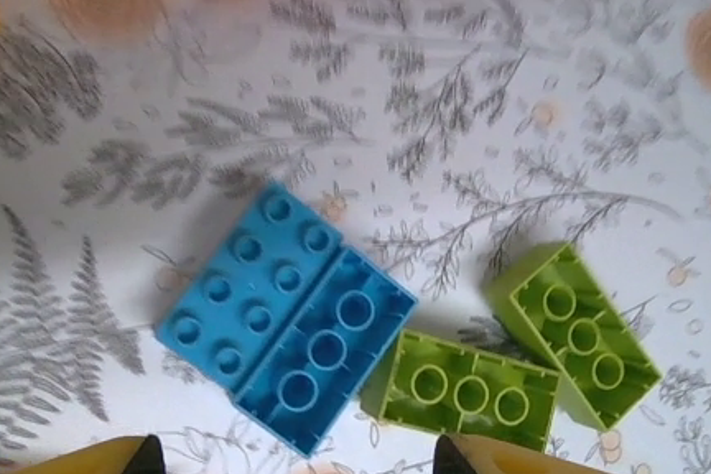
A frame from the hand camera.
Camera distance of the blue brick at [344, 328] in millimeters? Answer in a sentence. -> I'd say 214 mm.
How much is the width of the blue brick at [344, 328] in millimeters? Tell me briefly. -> About 30 mm across.
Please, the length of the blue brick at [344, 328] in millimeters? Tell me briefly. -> About 63 mm.
